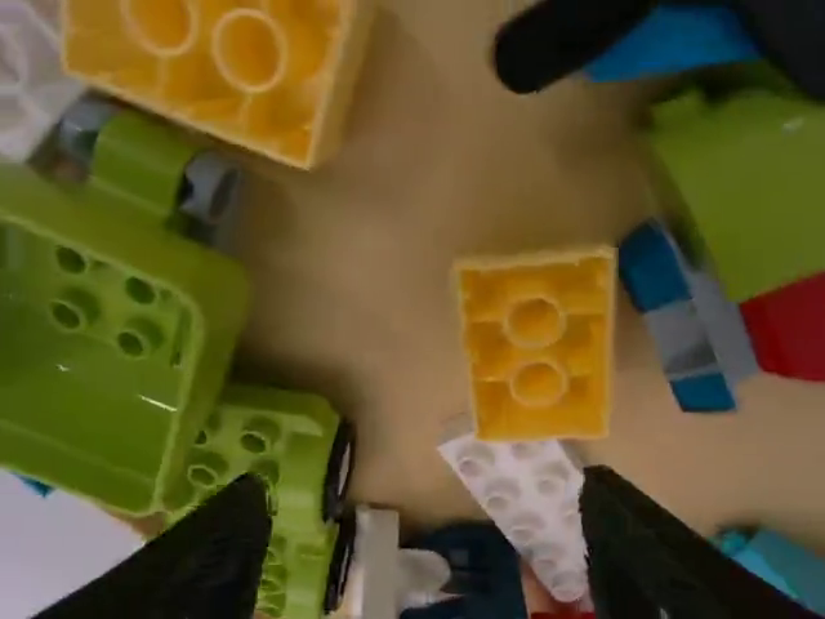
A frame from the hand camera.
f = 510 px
Prompt: A vertical partition drawn in the image halfway between the larger yellow block @ x=316, y=108 and the small yellow block @ x=535, y=346 splits the picture in two. Which part holds the small yellow block @ x=535, y=346: right or left?
[A] right
[B] left
Response: A

Prompt: Is it false or true that the small yellow block @ x=535, y=346 lies on the side of the larger yellow block @ x=316, y=108 opposite the left?
[A] false
[B] true
Response: B

Prompt: If you slide a sheet of paper up over the printed photo from its bottom edge, which of the larger yellow block @ x=316, y=108 or the small yellow block @ x=535, y=346 gets hidden first?
[A] the small yellow block
[B] the larger yellow block
Response: A

